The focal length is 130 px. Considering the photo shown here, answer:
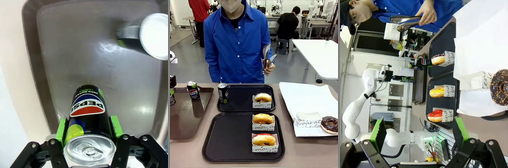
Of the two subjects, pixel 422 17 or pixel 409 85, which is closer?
pixel 422 17

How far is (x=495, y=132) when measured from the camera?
317 mm

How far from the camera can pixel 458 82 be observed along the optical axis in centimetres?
52.4

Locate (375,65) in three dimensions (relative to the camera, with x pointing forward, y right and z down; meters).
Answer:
(3.756, -1.516, -0.585)

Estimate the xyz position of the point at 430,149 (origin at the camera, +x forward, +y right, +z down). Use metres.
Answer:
(0.928, 0.062, 0.527)

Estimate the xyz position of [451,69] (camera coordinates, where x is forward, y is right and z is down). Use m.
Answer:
(0.580, 0.130, -0.069)

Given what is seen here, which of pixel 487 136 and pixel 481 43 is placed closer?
pixel 487 136

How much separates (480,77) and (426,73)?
0.565m

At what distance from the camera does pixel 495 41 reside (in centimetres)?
33.8

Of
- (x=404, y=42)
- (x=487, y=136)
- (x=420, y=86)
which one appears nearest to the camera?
(x=487, y=136)

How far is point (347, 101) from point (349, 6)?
142.42 inches

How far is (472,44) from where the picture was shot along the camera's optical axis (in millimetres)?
410

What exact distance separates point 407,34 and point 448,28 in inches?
85.47

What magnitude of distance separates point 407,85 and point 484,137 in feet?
11.812

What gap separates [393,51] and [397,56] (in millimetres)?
247

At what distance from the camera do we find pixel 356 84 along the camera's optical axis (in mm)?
3541

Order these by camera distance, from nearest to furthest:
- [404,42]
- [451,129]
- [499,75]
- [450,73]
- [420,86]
[499,75] < [451,129] < [450,73] < [420,86] < [404,42]

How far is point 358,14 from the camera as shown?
1.909 ft

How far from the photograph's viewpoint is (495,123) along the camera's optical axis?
12.75 inches

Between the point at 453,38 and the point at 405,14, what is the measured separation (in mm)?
329

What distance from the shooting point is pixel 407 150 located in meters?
3.353

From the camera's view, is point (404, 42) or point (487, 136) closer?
point (487, 136)

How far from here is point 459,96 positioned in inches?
19.79
